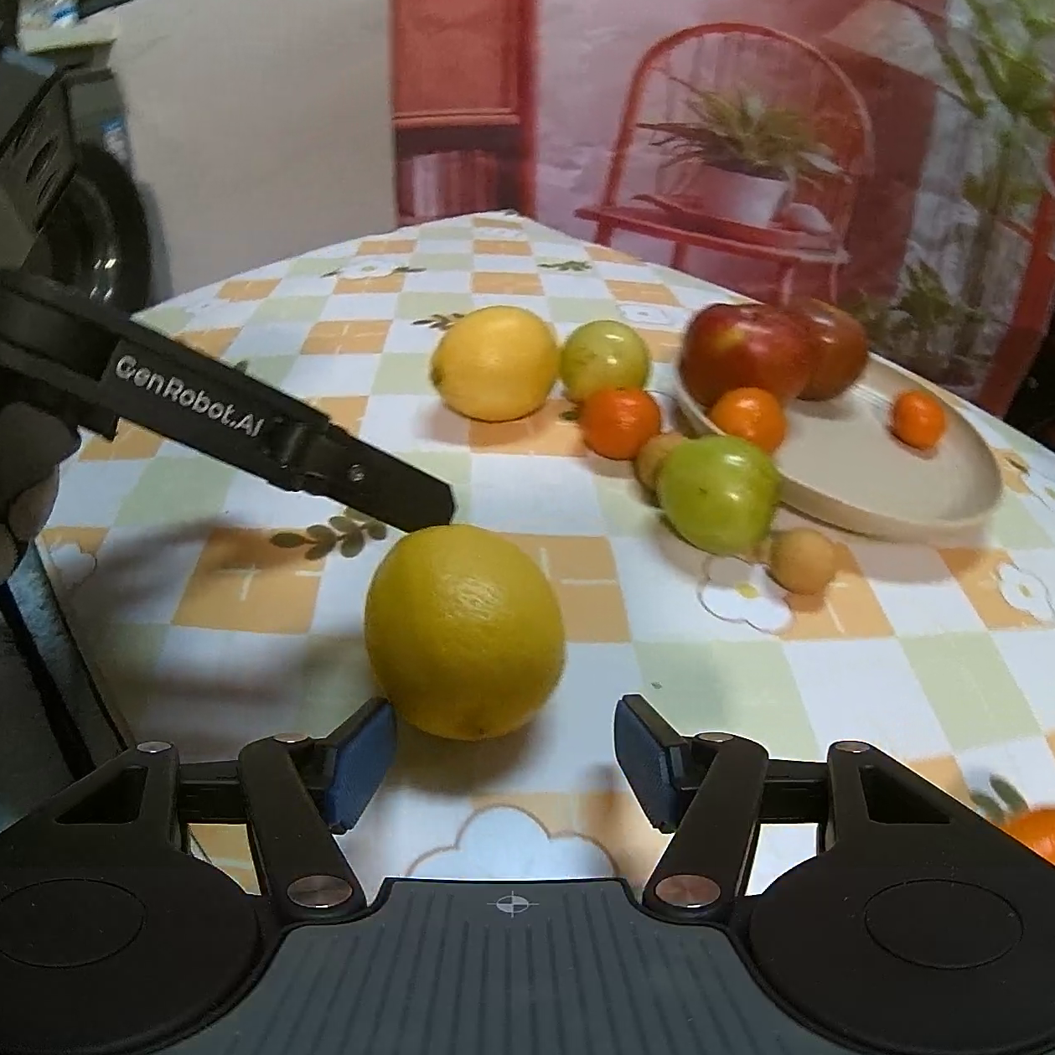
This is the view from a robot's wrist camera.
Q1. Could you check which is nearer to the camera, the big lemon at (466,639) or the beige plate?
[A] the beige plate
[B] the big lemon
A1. B

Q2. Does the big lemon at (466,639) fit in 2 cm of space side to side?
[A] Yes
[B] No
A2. B

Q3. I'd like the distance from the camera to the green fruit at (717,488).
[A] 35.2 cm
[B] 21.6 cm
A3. B

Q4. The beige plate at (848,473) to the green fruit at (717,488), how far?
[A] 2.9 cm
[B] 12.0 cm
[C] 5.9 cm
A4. B

